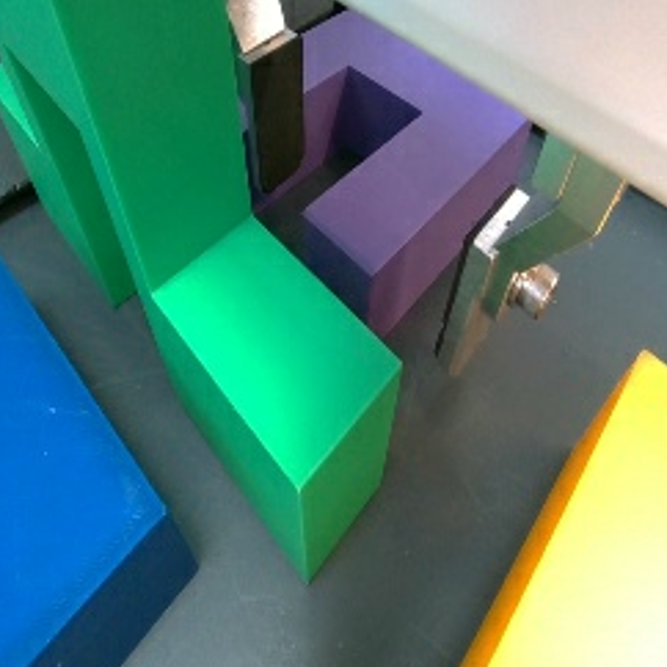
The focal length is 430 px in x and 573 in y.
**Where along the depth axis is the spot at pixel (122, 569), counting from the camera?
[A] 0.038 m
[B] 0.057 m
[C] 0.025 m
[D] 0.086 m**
[D]

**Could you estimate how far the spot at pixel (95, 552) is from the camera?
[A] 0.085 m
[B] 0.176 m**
[A]

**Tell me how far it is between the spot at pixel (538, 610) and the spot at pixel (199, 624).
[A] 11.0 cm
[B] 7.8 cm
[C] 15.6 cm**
[B]

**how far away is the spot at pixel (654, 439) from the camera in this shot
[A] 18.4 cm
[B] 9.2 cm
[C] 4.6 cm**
[B]

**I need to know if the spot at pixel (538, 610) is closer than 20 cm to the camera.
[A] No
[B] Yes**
[B]

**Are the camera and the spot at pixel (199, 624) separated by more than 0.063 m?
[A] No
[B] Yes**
[B]

